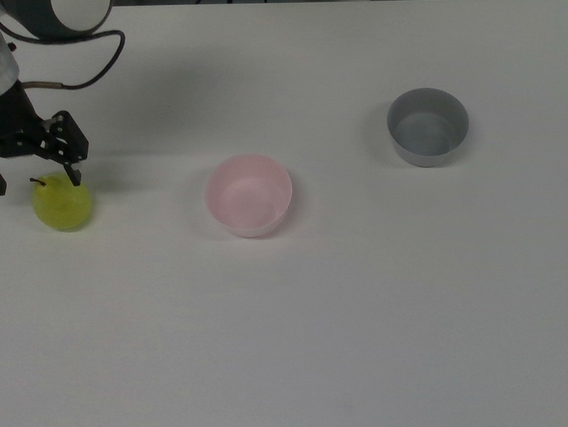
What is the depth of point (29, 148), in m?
0.782
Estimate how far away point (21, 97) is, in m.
0.740
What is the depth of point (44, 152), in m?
0.793
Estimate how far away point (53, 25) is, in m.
0.629
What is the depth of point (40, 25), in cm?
62.8
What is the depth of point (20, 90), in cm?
74.0
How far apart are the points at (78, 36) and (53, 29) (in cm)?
2.6
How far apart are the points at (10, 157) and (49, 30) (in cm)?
23.0
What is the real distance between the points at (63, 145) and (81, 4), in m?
0.245
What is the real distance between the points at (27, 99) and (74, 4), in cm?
18.3
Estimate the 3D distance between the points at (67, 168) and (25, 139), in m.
0.063
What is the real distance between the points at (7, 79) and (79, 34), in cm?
11.4
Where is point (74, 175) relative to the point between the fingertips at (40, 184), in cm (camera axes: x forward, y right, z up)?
-1.5, 5.0, 0.9
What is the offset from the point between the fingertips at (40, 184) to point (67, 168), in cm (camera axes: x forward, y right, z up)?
-2.9, 4.8, 1.7
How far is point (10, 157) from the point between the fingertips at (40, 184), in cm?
6.4
